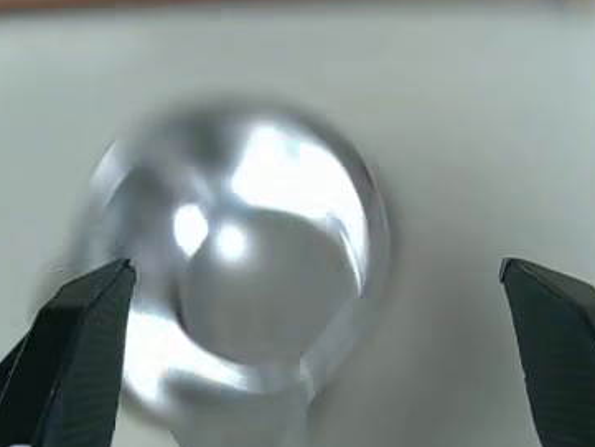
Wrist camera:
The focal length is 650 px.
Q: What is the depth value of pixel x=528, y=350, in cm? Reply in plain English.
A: Along the camera's viewing axis, pixel x=528, y=350 is 10.5 cm out.
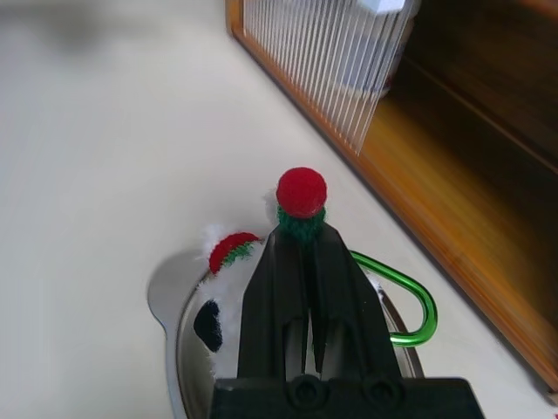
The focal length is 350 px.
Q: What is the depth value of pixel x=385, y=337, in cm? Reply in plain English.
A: Along the camera's viewing axis, pixel x=385, y=337 is 6.7 cm out.
